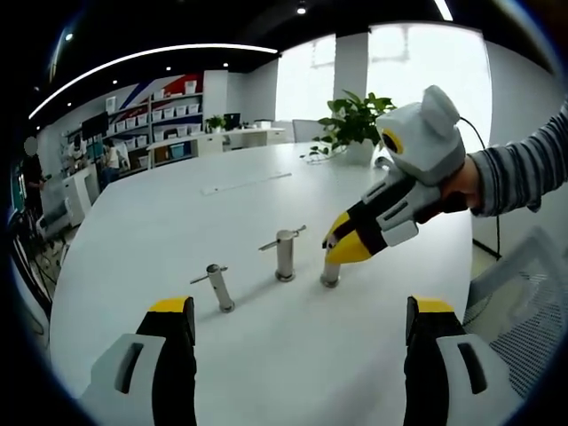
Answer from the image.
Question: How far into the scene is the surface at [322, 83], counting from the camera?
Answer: 2.71 m.

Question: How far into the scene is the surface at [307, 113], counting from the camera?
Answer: 3.21 m.

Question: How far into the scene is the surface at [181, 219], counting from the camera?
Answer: 0.34 m.

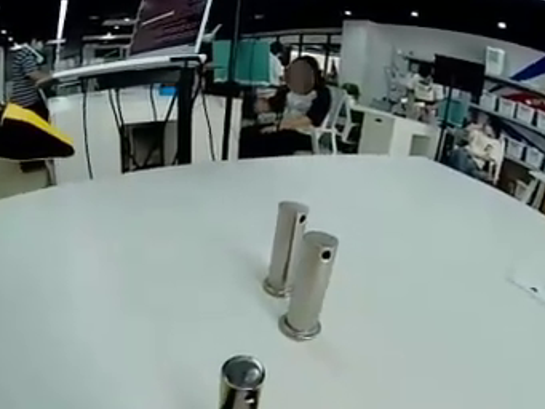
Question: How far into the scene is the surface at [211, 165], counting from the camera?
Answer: 0.53 m.

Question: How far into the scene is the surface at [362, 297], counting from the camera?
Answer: 0.24 m.

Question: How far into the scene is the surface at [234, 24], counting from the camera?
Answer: 1.72 m.

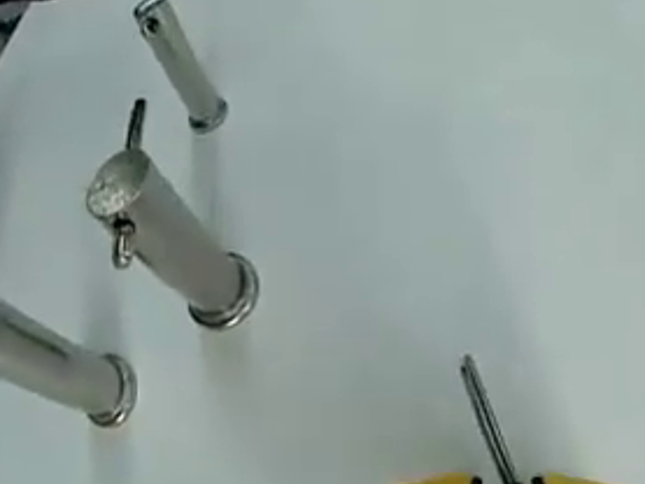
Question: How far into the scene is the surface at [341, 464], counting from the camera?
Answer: 0.13 m.

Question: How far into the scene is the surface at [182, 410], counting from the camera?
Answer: 0.15 m.

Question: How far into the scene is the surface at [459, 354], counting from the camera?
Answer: 0.13 m.

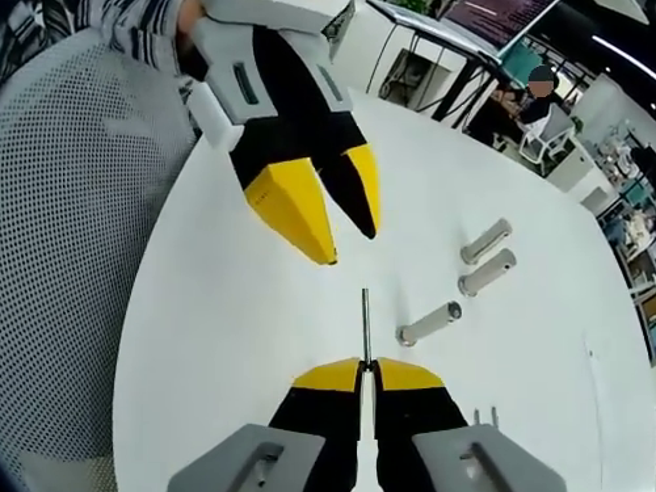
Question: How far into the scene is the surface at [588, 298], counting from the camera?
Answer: 0.35 m.

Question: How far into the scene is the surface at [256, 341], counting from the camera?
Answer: 0.18 m.

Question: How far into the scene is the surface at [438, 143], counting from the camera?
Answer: 0.42 m.

